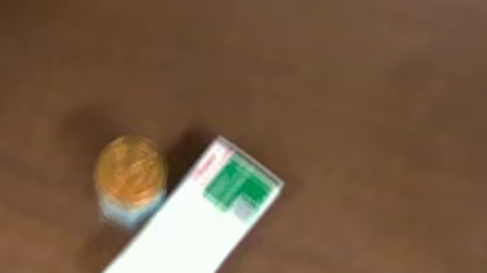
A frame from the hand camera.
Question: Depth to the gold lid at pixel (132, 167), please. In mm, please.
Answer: approx. 346 millimetres

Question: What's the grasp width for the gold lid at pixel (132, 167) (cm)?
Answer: approx. 4.0 centimetres

